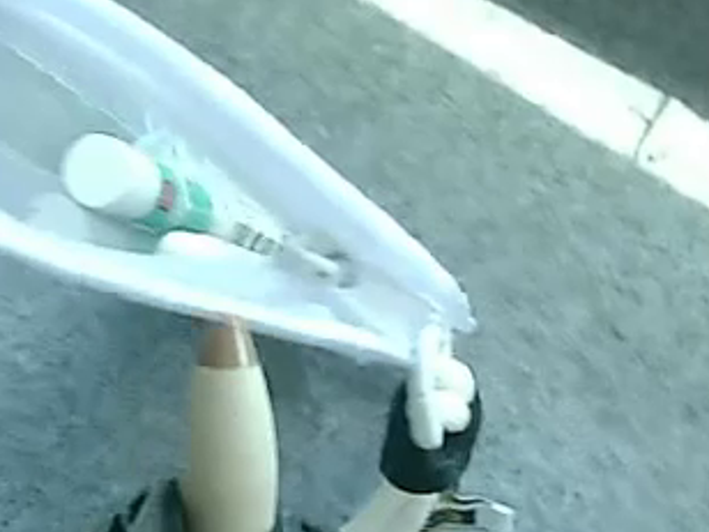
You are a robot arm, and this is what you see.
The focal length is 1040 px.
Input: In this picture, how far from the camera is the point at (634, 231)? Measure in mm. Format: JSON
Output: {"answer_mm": 413}
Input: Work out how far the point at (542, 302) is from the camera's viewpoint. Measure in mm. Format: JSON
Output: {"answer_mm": 396}
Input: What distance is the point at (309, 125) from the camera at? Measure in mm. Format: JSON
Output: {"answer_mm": 435}
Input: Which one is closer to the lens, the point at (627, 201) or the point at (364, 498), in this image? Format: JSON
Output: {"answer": "point at (364, 498)"}
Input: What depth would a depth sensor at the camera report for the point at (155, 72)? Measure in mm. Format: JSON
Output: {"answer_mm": 178}
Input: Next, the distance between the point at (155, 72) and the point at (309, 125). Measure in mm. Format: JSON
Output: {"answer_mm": 259}
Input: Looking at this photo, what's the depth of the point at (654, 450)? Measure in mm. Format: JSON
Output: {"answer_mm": 368}
